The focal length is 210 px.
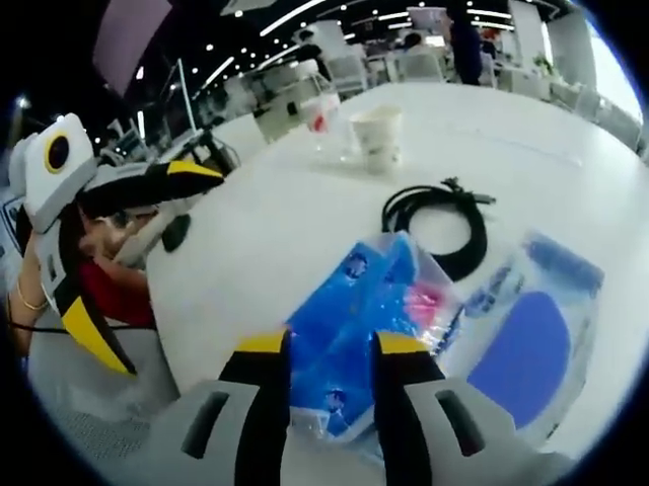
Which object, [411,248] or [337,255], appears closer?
[411,248]

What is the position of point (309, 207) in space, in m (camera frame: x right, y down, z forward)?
(-0.025, -0.042, 0.280)

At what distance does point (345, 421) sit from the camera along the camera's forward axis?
0.097 m

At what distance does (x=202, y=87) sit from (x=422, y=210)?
16.710 feet

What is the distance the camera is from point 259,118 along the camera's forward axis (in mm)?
4009

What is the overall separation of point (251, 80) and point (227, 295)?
497.2 cm

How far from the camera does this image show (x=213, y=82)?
3153 millimetres

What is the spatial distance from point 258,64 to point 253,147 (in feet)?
10.846

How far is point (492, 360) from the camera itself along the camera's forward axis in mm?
91

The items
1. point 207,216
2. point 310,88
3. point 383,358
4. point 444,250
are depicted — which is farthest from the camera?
point 207,216

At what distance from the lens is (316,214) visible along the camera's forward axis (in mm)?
264

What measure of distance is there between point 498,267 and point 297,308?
17.9 centimetres

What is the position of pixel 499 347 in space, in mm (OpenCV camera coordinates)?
(112, 71, 94)

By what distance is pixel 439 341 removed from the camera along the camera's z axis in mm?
120

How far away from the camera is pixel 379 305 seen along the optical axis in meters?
0.130

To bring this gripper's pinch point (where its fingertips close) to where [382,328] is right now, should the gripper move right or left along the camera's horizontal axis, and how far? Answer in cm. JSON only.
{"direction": "right", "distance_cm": 2.3}

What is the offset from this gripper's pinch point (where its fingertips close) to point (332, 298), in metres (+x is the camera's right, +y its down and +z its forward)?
(-0.009, -0.011, 0.031)

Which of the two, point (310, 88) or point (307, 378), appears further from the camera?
point (310, 88)

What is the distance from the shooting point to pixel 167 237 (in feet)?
1.092

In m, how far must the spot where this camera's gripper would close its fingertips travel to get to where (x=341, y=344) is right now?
0.014

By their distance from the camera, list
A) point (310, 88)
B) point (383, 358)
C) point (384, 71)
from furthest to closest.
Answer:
point (384, 71)
point (310, 88)
point (383, 358)

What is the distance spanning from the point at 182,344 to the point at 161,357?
0.151 ft

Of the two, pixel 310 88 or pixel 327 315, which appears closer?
pixel 327 315

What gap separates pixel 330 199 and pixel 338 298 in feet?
0.505

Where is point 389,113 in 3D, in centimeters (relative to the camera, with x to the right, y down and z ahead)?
(8.3, -17.0, 24.8)

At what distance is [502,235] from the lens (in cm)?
15.6

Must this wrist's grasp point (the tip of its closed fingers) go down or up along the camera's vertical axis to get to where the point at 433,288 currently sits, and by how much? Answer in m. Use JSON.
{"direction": "up", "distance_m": 0.021}
